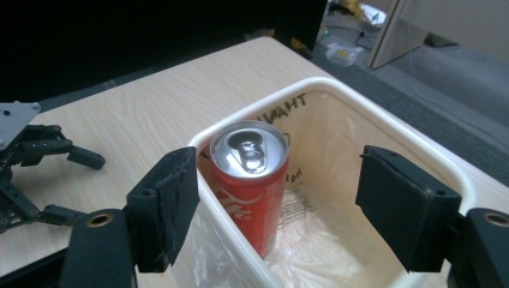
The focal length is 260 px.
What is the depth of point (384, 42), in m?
1.525
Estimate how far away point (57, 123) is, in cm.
40.1
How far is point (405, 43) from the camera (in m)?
1.673
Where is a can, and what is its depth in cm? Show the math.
Pixel: (247, 144)
Endpoints: (216, 189), (283, 189)
Size in pixels = 283 - 216 = 67 px
Actual size ≈ 4.8 cm
Distance = focal length × actual size / size in pixels = 260 × 4.8 / 67 = 18.6 cm
